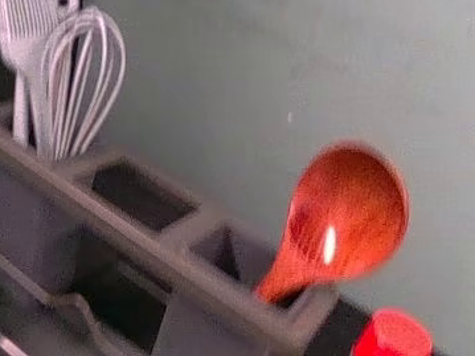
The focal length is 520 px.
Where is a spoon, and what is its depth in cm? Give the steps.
Pixel: (348, 212)
Edge pixels: (289, 212), (392, 253)
Size in pixels = sqrt((392 - 289)**2 + (253 - 212)**2) = 111 px
Real size ~ 5.4 cm
Depth = focal length * real size / size in pixels = 520 * 5.4 / 111 = 25.3 cm
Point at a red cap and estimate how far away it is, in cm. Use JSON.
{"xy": [394, 344], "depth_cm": 23.0}
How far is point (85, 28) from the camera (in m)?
0.278
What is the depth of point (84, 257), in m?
0.476
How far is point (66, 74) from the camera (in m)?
0.312
